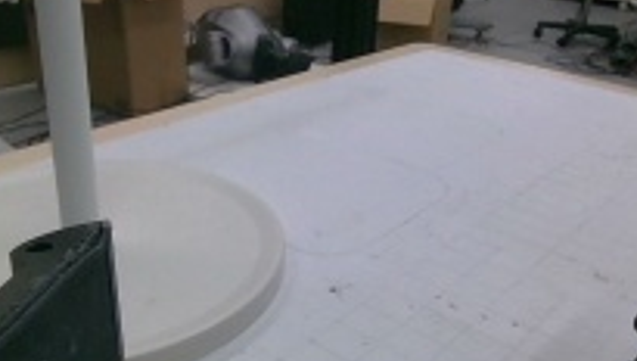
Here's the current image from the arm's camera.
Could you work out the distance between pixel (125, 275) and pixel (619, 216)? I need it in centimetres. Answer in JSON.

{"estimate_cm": 30.6}

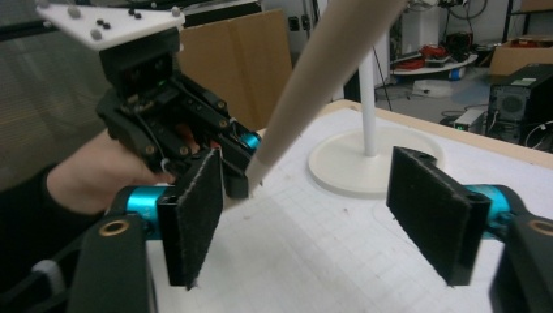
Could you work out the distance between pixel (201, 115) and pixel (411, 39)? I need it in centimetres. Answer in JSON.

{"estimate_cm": 332.3}

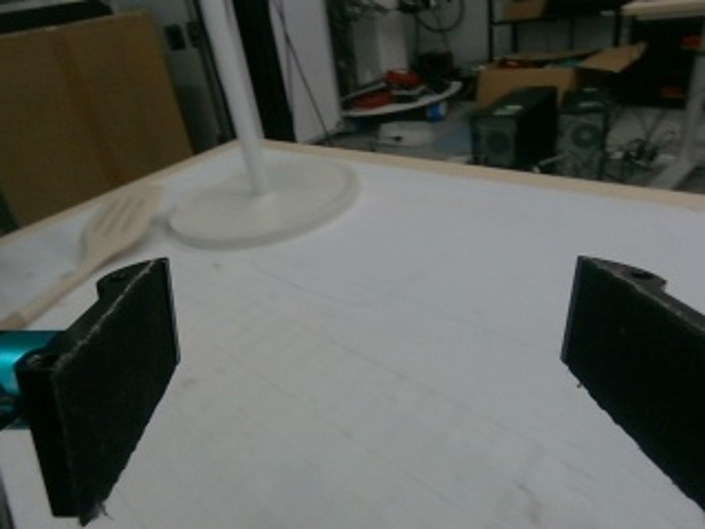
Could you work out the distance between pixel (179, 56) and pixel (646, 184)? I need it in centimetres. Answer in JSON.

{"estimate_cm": 203.2}

